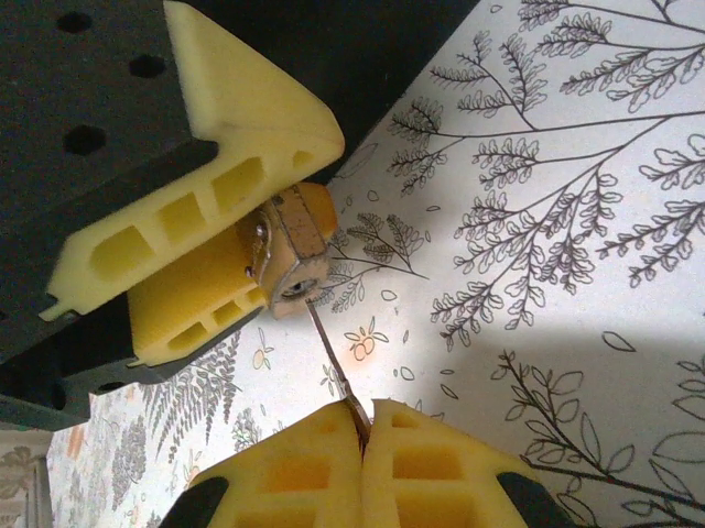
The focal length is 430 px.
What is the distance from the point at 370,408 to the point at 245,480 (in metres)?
0.06

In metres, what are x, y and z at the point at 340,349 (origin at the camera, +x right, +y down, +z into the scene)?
(-0.005, 0.027, 0.134)

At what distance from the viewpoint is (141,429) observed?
0.881 ft

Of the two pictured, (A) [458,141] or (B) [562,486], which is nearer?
(B) [562,486]

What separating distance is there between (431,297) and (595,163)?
0.05 m

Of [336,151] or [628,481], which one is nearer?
[628,481]

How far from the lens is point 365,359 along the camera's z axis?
4.87 inches

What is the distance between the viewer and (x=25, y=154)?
2.38 inches

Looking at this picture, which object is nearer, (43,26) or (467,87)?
(43,26)

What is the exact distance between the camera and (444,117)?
4.96 inches

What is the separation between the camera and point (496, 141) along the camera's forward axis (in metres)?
0.11

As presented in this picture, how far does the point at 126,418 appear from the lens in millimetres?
303

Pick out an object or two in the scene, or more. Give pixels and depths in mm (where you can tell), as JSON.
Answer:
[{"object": "padlock", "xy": [293, 253], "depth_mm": 88}, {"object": "key", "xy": [331, 358]}, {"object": "table", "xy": [574, 274], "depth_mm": 83}]

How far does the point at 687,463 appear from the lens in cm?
6.2

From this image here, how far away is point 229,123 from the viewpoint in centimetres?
6.9

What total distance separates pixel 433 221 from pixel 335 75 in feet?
0.20

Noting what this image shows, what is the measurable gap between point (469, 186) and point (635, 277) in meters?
0.05

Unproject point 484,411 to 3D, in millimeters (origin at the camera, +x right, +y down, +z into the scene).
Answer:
(27, 31, 90)
